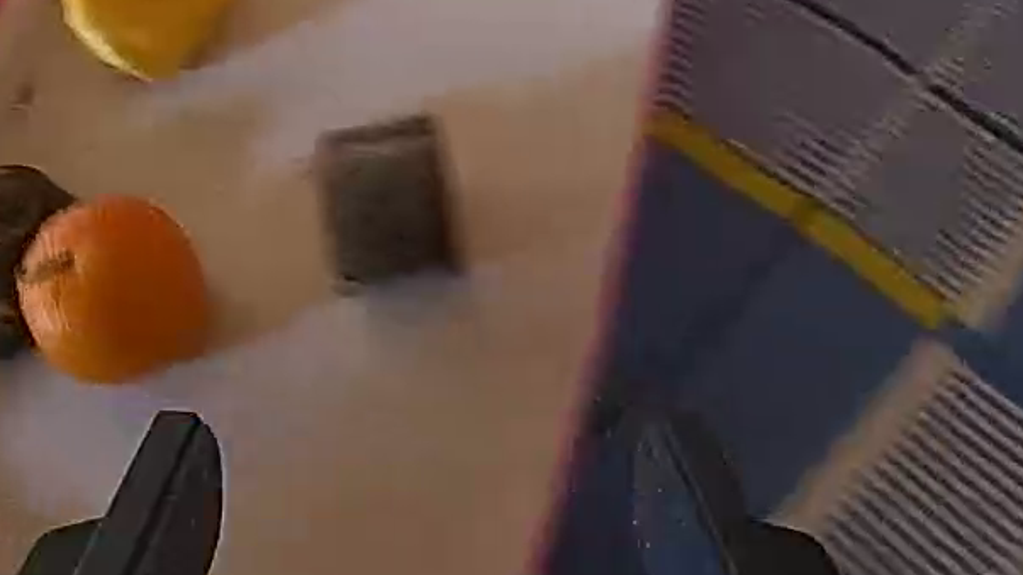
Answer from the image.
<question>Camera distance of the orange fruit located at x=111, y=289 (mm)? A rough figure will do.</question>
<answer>194 millimetres</answer>
